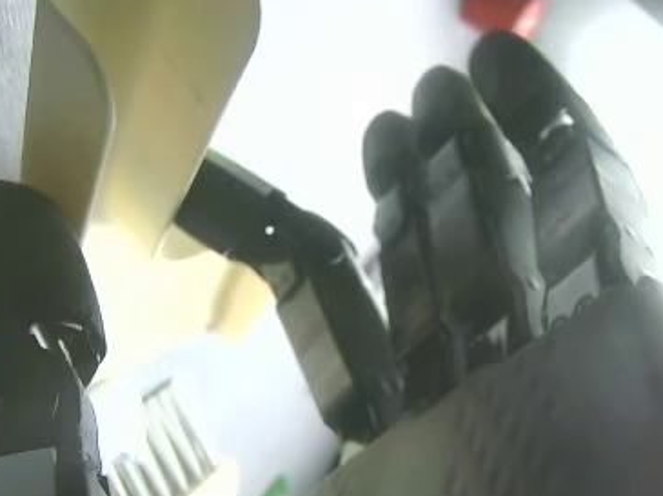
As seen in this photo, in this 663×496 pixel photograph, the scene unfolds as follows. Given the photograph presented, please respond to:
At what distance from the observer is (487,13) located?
0.260 metres

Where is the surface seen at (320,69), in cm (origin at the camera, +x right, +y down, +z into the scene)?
(-0.3, -6.4, 22.0)

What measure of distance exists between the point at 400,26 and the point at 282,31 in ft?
0.217

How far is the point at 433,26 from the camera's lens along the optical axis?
0.260 metres

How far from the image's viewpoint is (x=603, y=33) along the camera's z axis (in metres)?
0.308

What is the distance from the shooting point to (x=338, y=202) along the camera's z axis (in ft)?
0.952

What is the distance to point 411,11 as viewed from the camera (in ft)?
0.793

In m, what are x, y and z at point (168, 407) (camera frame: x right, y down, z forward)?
(-0.073, 0.072, 0.274)

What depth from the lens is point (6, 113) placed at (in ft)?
0.481

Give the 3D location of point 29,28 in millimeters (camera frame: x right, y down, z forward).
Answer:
(-63, -46, 139)

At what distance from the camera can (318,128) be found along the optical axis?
0.242 m

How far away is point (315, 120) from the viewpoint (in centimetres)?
23.6

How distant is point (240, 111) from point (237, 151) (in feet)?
0.055

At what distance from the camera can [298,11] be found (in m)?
0.196

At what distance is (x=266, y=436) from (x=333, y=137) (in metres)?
0.255
